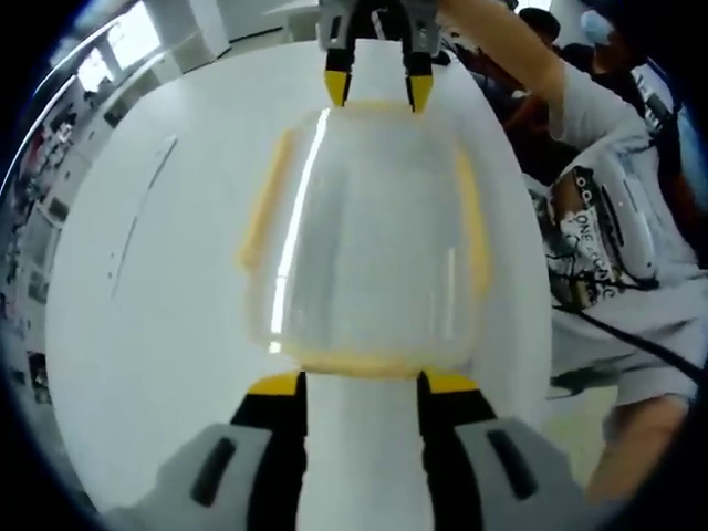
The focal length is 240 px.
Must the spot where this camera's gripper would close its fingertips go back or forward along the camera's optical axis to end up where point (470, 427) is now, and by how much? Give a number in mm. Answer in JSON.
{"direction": "back", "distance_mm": 68}

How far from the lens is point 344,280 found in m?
0.199

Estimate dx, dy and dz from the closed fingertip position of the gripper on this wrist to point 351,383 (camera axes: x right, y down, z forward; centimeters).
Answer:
(-0.3, 4.5, 4.8)

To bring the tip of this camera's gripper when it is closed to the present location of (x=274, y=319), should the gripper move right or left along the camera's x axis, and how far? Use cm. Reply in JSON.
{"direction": "left", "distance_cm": 6.9}

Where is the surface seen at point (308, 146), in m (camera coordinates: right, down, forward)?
(-0.061, -0.144, 0.251)

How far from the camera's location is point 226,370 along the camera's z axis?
0.172m

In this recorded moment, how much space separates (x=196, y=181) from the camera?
0.241 meters

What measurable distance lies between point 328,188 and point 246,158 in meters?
0.126

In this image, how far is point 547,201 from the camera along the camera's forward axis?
0.899ft

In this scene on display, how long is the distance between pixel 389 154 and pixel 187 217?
0.838 ft

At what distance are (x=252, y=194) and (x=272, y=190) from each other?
0.96 inches

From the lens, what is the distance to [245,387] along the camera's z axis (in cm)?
16.8

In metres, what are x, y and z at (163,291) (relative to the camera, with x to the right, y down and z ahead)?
(-0.222, 0.030, 0.194)

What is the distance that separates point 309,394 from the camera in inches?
6.62

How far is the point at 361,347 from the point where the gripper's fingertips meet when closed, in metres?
0.060

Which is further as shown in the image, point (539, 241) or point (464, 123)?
point (464, 123)

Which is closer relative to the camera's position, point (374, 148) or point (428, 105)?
point (374, 148)

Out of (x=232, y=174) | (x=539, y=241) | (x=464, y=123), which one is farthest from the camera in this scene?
(x=464, y=123)

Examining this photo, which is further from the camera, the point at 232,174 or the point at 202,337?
the point at 232,174

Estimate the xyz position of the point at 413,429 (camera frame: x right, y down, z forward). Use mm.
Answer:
(46, 139, 157)

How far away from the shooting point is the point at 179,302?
0.625 feet

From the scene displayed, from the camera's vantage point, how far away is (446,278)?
0.656ft

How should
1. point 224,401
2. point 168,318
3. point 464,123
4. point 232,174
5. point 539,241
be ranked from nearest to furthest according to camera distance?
1. point 224,401
2. point 168,318
3. point 539,241
4. point 232,174
5. point 464,123

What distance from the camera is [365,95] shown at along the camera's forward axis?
0.290m

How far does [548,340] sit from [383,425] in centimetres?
19.1

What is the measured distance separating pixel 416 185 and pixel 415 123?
115 mm

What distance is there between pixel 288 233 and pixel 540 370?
0.968 feet
